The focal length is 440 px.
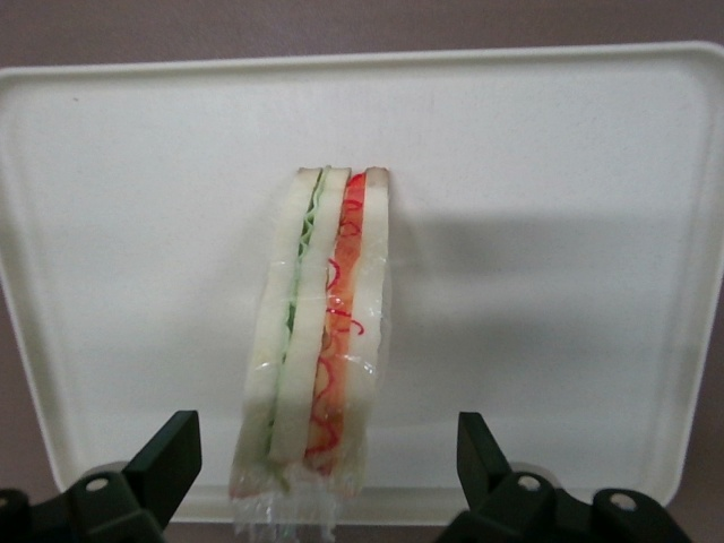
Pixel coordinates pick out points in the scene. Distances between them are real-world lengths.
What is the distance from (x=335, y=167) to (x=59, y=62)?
146mm

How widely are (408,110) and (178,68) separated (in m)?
0.11

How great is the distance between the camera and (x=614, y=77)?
0.673 feet

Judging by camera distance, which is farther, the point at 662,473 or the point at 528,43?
the point at 662,473

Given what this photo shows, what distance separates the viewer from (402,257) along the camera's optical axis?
0.767 ft

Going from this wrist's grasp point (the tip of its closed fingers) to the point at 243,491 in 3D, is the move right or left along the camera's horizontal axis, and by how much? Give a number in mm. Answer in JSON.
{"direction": "left", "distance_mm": 29}

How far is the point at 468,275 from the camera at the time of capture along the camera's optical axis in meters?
0.23

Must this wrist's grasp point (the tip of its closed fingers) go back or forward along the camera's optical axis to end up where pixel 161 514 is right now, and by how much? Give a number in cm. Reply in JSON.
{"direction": "back", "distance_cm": 4.3}

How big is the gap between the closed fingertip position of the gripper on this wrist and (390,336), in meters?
0.09

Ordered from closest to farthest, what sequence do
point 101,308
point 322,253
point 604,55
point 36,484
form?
point 322,253
point 604,55
point 101,308
point 36,484

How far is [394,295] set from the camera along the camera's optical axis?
24.0cm

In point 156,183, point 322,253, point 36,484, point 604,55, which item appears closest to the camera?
point 322,253

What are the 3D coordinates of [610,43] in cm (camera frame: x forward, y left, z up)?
(20.2, -11.4, 10.9)

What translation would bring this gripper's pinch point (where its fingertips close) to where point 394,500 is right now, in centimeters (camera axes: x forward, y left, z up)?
(11.4, -3.1, -8.9)

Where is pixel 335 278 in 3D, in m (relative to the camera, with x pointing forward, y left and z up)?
(0.172, 0.012, -0.001)

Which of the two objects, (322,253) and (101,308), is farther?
(101,308)

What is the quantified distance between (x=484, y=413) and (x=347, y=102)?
189 millimetres

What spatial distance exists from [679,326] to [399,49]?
0.680ft

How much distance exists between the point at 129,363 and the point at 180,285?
0.06 m

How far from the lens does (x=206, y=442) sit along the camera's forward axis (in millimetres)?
272

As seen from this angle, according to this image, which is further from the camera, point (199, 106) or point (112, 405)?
point (112, 405)

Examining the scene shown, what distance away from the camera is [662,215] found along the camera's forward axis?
0.22m

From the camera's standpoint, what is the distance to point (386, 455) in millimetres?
269

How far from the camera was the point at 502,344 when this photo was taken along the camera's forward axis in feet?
0.80

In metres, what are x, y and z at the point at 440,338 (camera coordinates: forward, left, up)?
(0.246, -0.042, -0.034)

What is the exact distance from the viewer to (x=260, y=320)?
163mm

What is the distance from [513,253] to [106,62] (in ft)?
0.74
